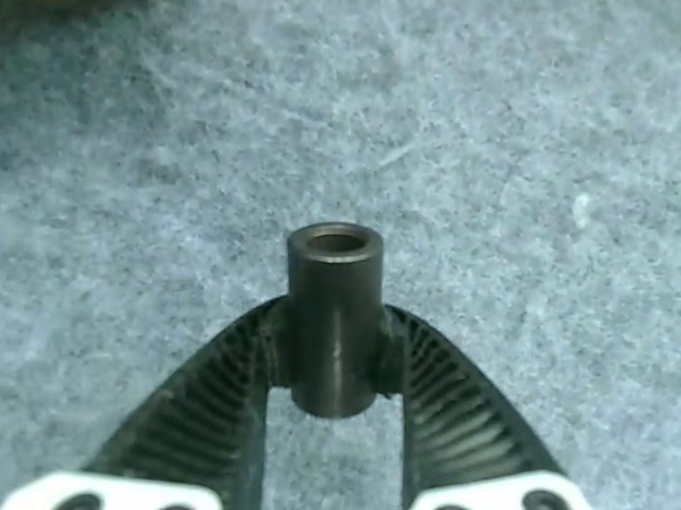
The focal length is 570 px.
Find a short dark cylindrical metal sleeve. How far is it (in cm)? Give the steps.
Location: (336, 313)
Edge pixels: (336, 224), (336, 417)
Apparent span = 417 - 224 = 193 px
True span ≈ 3.8 cm
Depth = focal length * true span / apparent span = 570 * 3.8 / 193 = 11.2 cm
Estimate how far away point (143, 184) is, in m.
0.150
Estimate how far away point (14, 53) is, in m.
0.149
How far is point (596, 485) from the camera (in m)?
0.157
